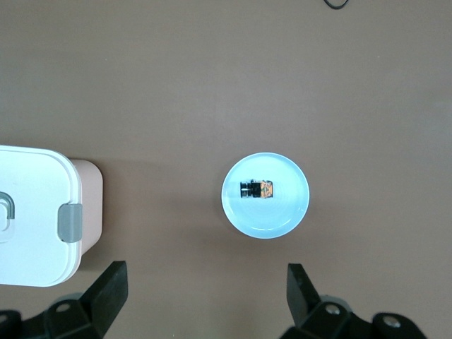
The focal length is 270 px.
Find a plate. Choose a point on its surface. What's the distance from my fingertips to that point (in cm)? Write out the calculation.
Where the fingertips would meet: at (209, 270), depth ≈ 16.4 cm
Plate: at (261, 217), depth ≈ 59.5 cm
Forward = object depth − fingertip depth = 59.5 − 16.4 = 43.1 cm
Right of the fingertips ≈ 8.5 cm
Down from the fingertips ≈ 4.1 cm
Total distance = √(forward² + right² + down²) = √(43.1² + 8.5² + 4.1²) = 44.1 cm
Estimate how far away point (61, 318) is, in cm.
10.0
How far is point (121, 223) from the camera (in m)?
0.615
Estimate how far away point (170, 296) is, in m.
0.627
